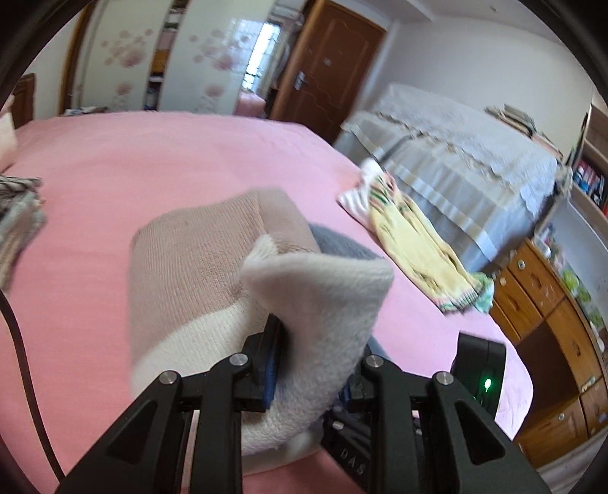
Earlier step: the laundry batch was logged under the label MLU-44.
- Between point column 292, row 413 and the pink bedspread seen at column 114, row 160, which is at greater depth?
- the pink bedspread seen at column 114, row 160
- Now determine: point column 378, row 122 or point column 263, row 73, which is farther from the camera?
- point column 263, row 73
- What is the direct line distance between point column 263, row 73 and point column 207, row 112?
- 4.2 feet
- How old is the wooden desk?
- The photo can't show how old the desk is.
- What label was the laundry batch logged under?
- MLU-44
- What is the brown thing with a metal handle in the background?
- A door
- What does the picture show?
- A black gripper holds a beige and white knit garment over a pink-covered bed in a bedroom, with a wooden desk to the right.
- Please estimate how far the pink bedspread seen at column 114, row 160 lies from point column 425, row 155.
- 4.7 feet
